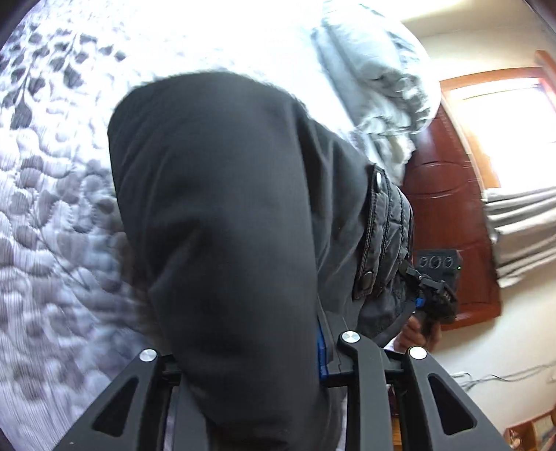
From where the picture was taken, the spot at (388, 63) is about 62 cm away.
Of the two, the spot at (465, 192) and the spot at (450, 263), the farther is the spot at (465, 192).
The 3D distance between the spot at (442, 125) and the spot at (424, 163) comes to 35 cm.
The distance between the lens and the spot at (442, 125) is 114 cm.
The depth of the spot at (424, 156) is 123 cm.
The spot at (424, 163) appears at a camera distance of 123 cm.
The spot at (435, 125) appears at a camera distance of 116 cm.
